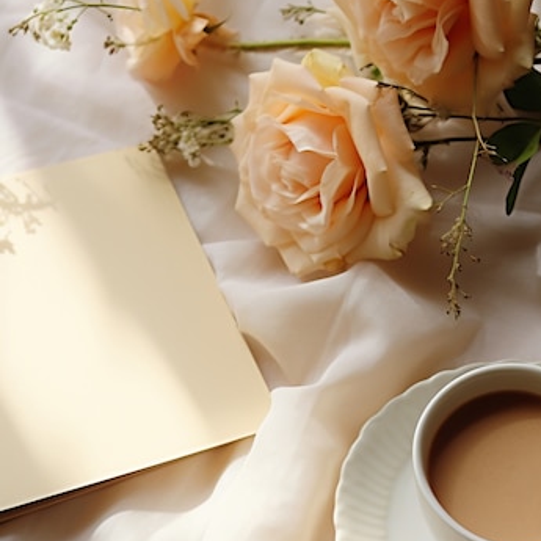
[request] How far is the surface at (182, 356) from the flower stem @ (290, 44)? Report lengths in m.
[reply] about 0.16 m
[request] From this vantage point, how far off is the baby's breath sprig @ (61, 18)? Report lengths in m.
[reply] about 0.78 m
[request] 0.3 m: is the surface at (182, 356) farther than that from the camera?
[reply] yes
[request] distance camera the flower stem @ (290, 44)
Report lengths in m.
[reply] about 0.80 m
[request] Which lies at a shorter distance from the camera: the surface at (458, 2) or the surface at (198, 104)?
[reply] the surface at (458, 2)
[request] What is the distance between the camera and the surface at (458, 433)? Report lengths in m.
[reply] about 0.64 m
